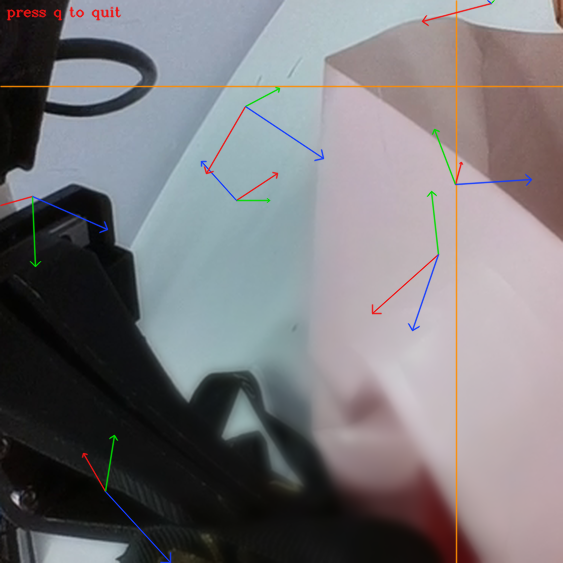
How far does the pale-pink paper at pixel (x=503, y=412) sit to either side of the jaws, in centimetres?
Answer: Right by 2.3 cm
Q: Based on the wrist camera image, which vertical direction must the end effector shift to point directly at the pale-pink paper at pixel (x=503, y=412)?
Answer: Up
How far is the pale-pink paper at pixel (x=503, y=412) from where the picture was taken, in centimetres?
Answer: 6.8 cm
